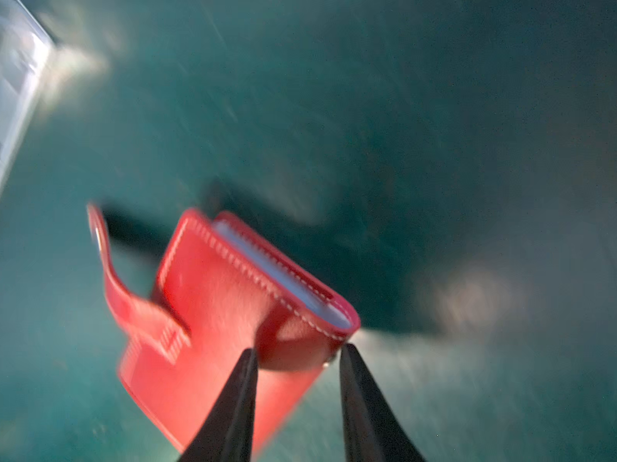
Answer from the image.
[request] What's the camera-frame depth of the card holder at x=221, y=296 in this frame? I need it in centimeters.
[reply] about 9.2 centimeters
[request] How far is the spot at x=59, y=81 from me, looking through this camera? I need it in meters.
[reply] about 0.112 meters
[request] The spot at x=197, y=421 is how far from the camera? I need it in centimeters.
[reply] about 11.0 centimeters
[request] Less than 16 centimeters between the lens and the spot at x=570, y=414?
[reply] yes
